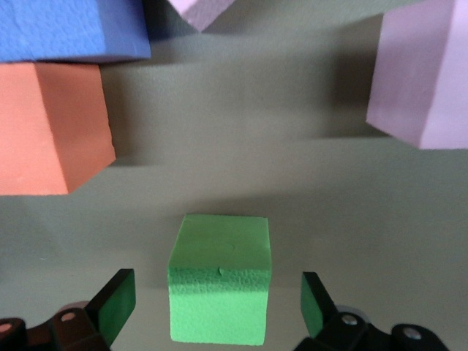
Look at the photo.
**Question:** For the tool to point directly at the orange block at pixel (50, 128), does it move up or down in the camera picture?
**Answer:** up

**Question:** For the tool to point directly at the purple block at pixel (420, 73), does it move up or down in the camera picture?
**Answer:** up

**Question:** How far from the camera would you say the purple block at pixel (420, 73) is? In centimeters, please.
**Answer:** approximately 12.9 cm

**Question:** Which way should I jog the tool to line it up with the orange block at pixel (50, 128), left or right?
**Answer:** left

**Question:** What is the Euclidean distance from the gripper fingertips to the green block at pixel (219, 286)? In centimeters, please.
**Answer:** approximately 0.4 cm

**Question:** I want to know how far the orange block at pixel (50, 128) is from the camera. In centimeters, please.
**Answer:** approximately 13.0 cm

